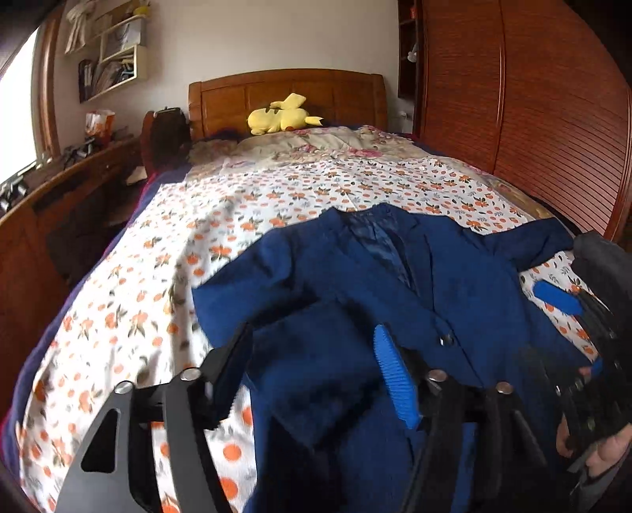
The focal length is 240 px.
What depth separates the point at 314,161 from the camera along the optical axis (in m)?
0.982

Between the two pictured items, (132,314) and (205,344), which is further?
(132,314)

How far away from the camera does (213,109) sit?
1.365 metres

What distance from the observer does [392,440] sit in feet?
0.611

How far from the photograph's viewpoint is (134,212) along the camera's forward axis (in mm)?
747

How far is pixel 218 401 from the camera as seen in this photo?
0.067 meters

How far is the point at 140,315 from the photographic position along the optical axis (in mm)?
322

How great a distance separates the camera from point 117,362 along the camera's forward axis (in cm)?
24.8

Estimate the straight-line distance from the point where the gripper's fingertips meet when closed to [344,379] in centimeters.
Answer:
13.1

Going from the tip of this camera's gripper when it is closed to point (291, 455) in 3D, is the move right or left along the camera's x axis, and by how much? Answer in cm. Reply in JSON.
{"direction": "left", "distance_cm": 2.1}

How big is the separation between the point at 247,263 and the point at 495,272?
445mm

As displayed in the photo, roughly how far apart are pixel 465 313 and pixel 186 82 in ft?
6.868

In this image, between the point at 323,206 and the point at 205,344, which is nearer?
the point at 205,344

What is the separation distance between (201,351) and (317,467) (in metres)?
0.202

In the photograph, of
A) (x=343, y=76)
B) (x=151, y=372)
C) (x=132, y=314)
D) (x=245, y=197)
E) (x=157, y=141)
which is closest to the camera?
(x=151, y=372)

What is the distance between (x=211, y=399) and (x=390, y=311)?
30.2 centimetres

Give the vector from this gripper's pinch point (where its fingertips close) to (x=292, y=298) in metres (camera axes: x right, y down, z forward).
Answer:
(-0.029, 0.008, 0.188)

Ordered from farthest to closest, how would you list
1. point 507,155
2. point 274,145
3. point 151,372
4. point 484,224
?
point 274,145, point 507,155, point 484,224, point 151,372

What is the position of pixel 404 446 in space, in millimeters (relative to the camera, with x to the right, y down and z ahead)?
(89, 179, 179)

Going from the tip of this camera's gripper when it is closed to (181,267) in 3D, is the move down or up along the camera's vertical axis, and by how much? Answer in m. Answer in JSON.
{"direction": "up", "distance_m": 0.031}

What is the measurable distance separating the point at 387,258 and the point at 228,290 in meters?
0.280

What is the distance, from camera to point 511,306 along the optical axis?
0.293 meters

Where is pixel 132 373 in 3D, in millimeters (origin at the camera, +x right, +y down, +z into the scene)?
(-239, 142, 230)

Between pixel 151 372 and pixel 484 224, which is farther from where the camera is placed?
pixel 484 224

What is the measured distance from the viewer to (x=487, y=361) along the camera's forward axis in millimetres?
233

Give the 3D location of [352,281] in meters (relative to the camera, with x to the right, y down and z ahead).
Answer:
(0.062, 0.024, 0.383)

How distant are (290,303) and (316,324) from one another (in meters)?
0.045
